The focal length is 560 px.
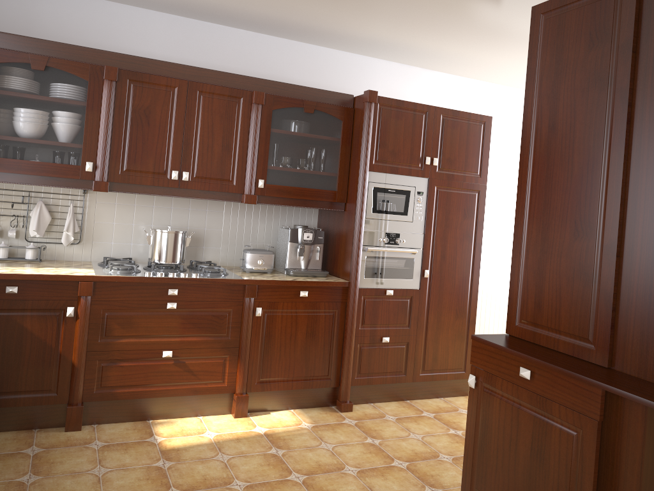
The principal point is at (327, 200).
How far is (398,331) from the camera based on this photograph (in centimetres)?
380

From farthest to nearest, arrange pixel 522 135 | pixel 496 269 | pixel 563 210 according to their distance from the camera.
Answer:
1. pixel 496 269
2. pixel 522 135
3. pixel 563 210

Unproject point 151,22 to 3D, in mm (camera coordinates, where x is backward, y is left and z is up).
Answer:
(-3645, 1132, 1150)

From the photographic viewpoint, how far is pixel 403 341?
3.81m

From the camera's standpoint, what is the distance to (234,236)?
3903 millimetres

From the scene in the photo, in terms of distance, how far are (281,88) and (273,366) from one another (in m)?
1.72

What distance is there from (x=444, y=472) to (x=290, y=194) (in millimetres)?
1781

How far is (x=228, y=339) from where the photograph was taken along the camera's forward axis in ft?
10.9

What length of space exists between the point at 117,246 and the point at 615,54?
116 inches

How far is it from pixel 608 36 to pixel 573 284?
92cm

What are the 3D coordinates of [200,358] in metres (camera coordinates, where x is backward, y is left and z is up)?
(-3.25, 0.73, -0.91)

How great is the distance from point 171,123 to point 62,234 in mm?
954

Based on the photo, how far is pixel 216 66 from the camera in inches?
151

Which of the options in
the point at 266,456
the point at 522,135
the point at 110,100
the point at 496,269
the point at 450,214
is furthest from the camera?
the point at 496,269

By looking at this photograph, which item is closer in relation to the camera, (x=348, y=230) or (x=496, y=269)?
(x=348, y=230)

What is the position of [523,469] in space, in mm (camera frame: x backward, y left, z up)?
(-2030, -706, -967)

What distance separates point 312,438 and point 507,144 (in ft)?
9.90

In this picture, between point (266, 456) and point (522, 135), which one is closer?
point (522, 135)

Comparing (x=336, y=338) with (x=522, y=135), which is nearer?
(x=522, y=135)

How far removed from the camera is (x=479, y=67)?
14.3 ft

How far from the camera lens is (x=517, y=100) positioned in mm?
4927

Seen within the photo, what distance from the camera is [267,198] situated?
11.6 ft

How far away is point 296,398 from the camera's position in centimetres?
352
